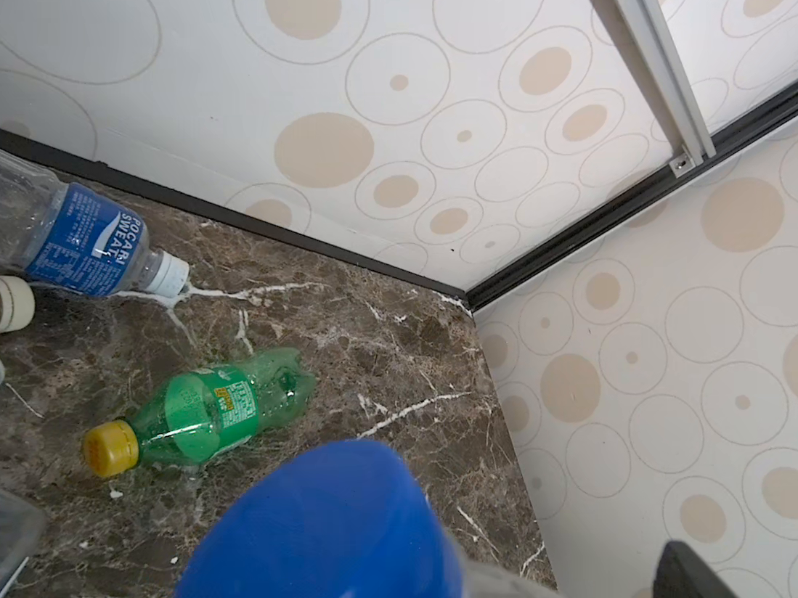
If they were exactly equal in size, which would fill less of the frame: the green bottle @ (214, 406) or the blue cap @ (292, 578)? Format: JSON
=> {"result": "the green bottle"}
If someone wrongly assumed the green bottle @ (214, 406) and the blue cap @ (292, 578) were equally far from the camera, would they overestimate or underestimate how big the green bottle @ (214, 406) is compared with the blue cap @ (292, 578)? Format: JSON
=> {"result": "underestimate"}
